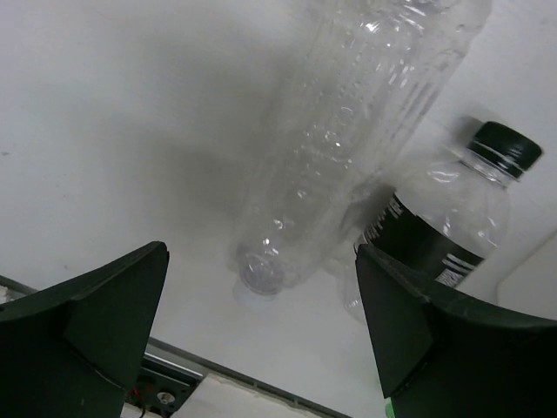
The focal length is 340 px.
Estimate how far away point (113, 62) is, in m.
0.197
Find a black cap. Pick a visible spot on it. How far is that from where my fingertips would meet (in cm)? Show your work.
Where the fingertips would meet: pixel (259, 250), depth ≈ 14.9 cm
Black cap: pixel (498, 143), depth ≈ 17.4 cm
Forward = object depth − fingertip depth = 17.4 − 14.9 = 2.5 cm
Right of the fingertips ≈ 12.2 cm
Down from the fingertips ≈ -5.2 cm
Straight-line distance = √(forward² + right² + down²) = √(2.5² + 12.2² + (-5.2)²) = 13.5 cm
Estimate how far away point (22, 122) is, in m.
0.224
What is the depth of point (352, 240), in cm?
25.1
